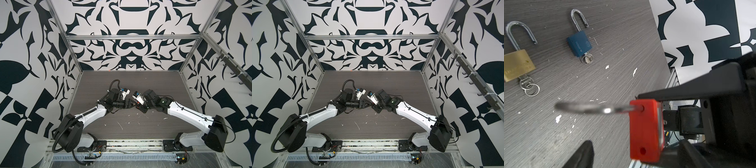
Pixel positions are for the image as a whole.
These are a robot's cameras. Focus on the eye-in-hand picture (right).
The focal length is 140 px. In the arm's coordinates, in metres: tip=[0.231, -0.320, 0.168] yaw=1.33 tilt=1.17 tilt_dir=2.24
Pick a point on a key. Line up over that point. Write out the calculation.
Key: at (526, 82)
Spot straight below the gripper: (633, 149)
Gap right in the image ≈ -0.023 m
Gap up in the image ≈ 0.062 m
Image right, in the arm's axes = (cos(yaw), sin(yaw)) = (cos(1.33), sin(1.33)) = (0.238, 0.971)
Image up, in the arm's axes = (-sin(yaw), cos(yaw)) = (-0.971, 0.238)
Move = gap right × image right + gap up × image up = -0.023 × (0.238, 0.971) + 0.062 × (-0.971, 0.238) = (-0.066, -0.008) m
Target = tip + move = (0.231, -0.320) + (-0.066, -0.008) = (0.165, -0.328) m
Length of the move = √((-0.066)² + (-0.008)²) = 0.066 m
Already lined up (within 0.02 m)? 0.066 ≥ 0.02, so no
